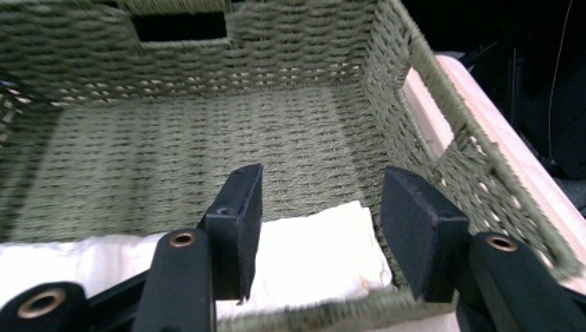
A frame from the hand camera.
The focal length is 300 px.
Judging by depth only, is the spot at [549, 231] nearer to the viewer than the spot at [184, 111]?
yes
Judging by depth only, is the spot at [498, 161] nearer to the viewer than the spot at [383, 89]?
yes
Judging by depth only, is the spot at [496, 89] nearer to the viewer than the spot at [285, 165]?
no
Between the spot at [383, 89] and the spot at [285, 165], what's the distance? [centimetres] Answer in a sentence.
Taking depth into account, the spot at [383, 89] and the spot at [285, 165] are 12.2 cm apart.
